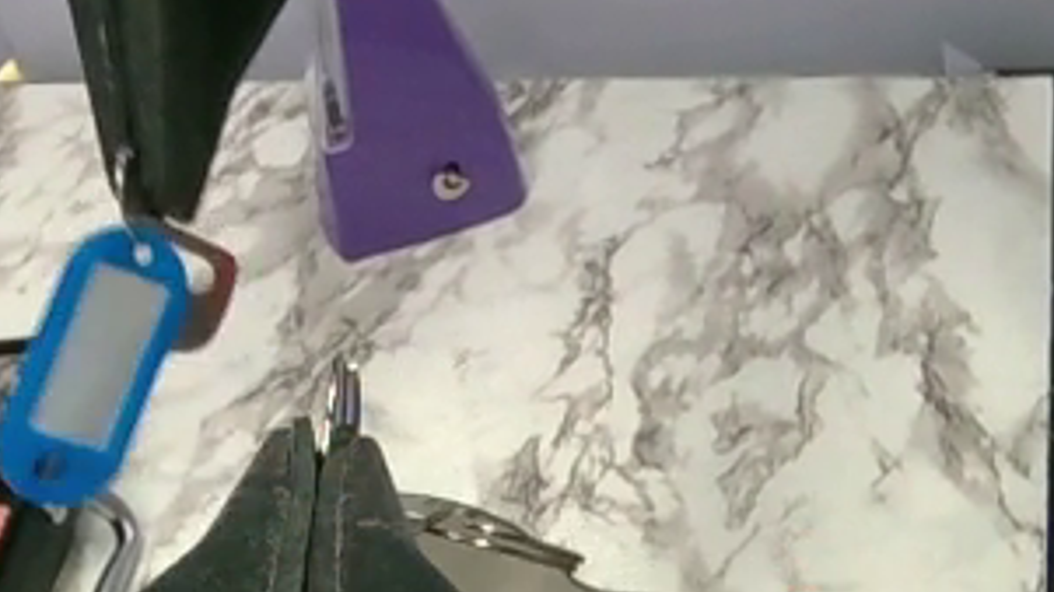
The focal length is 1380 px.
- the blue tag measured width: 21 mm
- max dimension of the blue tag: 49 mm
